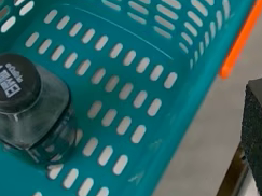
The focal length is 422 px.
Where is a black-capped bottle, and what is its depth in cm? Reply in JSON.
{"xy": [28, 110], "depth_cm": 30.5}
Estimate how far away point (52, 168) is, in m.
0.42
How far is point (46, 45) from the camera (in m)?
0.49
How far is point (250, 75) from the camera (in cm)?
48.3
